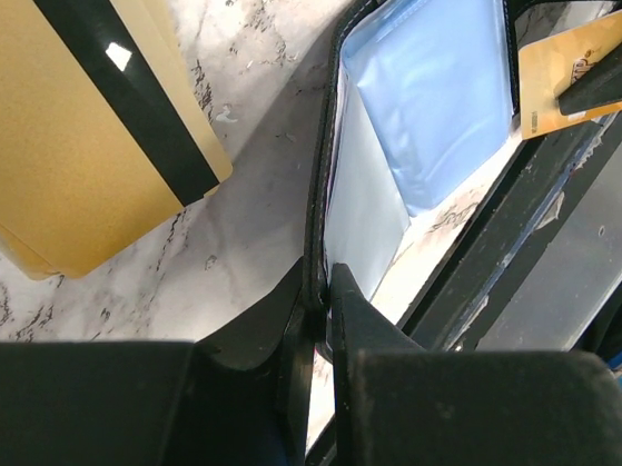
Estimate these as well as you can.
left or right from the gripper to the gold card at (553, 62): Right
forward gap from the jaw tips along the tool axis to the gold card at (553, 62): 8 centimeters
